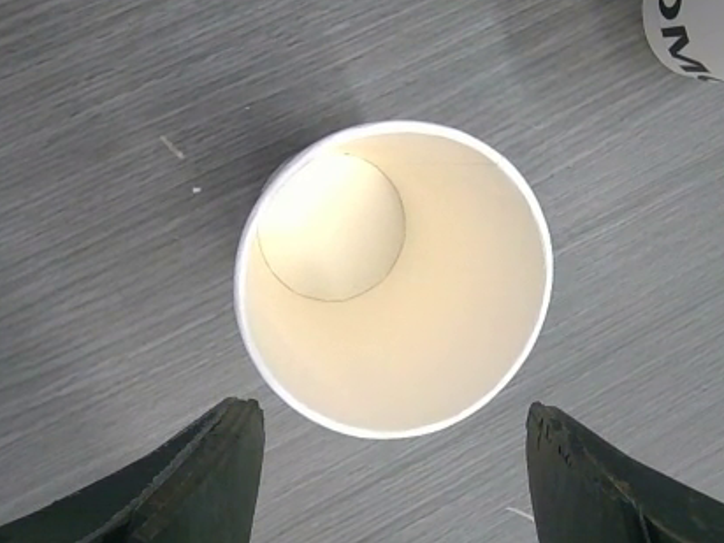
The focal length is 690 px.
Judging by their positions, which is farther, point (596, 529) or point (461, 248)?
point (461, 248)

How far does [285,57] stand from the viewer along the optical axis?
0.273 metres

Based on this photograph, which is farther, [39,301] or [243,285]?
[39,301]

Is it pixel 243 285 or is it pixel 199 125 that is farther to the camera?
pixel 199 125

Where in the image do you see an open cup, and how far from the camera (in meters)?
[394, 278], 0.287 meters

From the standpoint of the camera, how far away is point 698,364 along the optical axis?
348 millimetres

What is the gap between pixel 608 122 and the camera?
30.8 centimetres

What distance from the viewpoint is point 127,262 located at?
276 millimetres

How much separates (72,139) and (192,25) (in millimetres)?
60

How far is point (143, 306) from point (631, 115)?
8.95 inches

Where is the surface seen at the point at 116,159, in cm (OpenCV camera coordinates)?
(-9.1, -4.1, 26.8)

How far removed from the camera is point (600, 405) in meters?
0.339

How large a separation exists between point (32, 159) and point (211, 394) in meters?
0.113

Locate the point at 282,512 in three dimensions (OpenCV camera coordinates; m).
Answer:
(-0.037, 0.111, 0.313)

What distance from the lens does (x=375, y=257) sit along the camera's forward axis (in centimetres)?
29.2

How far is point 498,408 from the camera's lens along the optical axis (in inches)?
12.86

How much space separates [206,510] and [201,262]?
7.23 inches

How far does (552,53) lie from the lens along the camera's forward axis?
29.6cm
